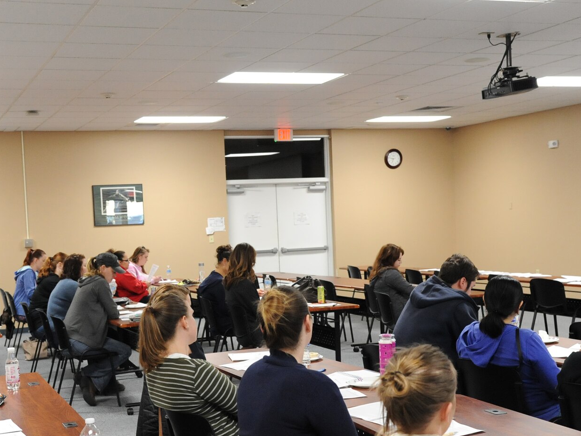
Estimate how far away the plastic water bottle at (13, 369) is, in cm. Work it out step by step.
Opposite edges: (11, 347), (13, 392)
Actual size ≈ 24.1 cm
Size in pixels = √((13 − 11)² + (392 − 347)²) = 45 px
Focal length ≈ 740 px
Depth = focal length × actual size / size in pixels = 740 × 24.1 / 45 = 396.3 cm
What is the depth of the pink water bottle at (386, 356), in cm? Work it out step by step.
Opposite edges: (383, 333), (383, 373)
Actual size ≈ 21.5 cm
Size in pixels = 373 − 333 = 40 px
Depth = focal length × actual size / size in pixels = 740 × 21.5 / 40 = 397.8 cm
